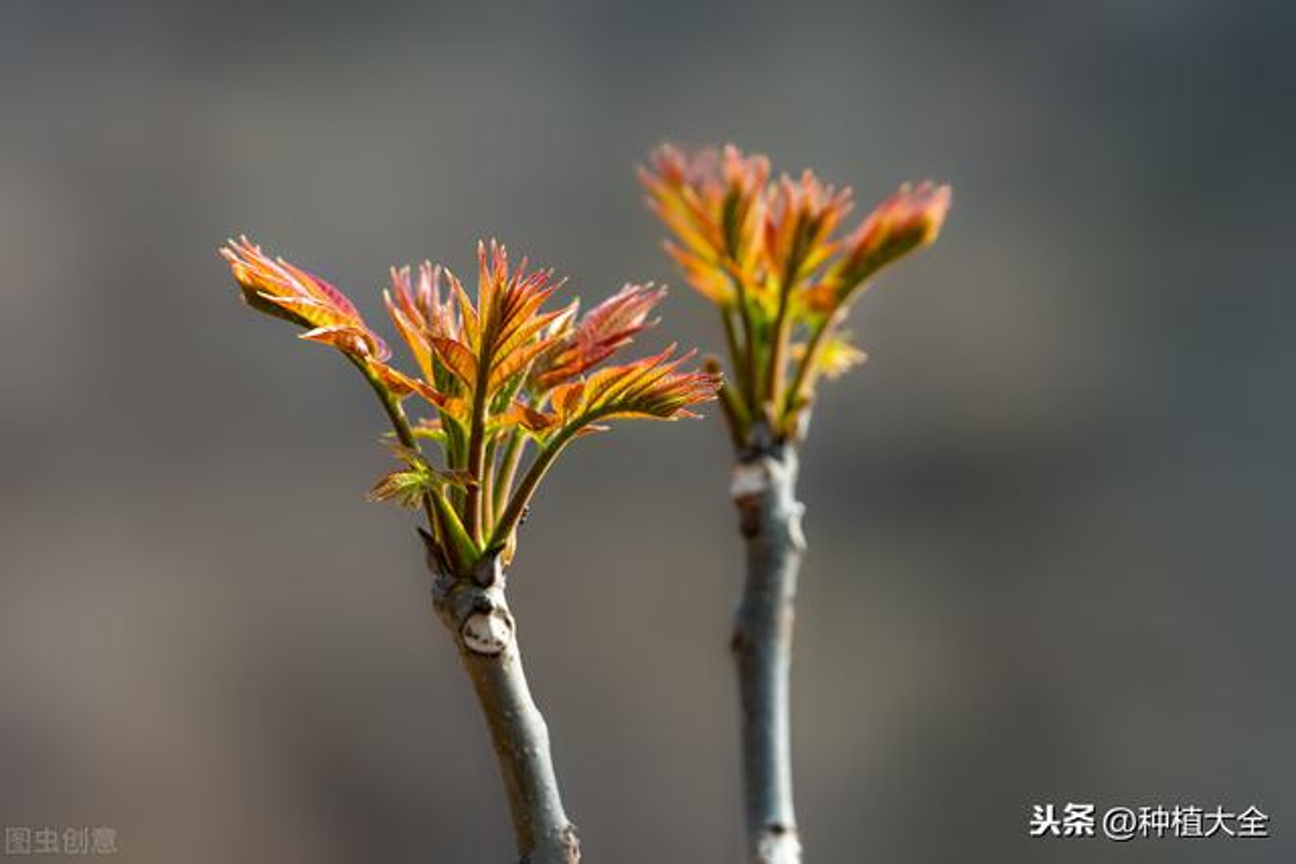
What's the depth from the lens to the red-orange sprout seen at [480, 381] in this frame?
Estimated at 33.6 cm.

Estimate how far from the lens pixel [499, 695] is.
34.0 cm, roughly.

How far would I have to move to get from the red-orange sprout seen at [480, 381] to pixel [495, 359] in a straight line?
Looks like 0.5 cm.

